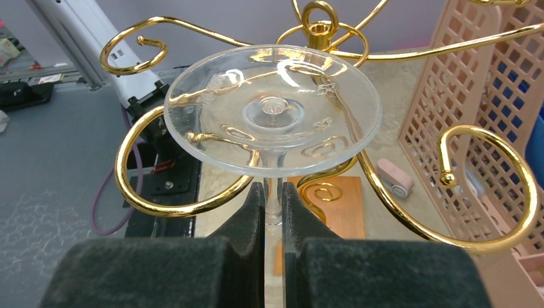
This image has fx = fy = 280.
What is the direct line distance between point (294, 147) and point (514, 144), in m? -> Estimated: 0.411 meters.
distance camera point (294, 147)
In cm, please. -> Its depth is about 9.1 centimeters.
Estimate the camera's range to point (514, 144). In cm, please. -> I'd say 36.3 centimeters.
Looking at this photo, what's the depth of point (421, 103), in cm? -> About 42.6 centimeters.
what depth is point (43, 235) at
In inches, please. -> It's 18.3 inches away.
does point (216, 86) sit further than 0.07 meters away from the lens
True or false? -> true
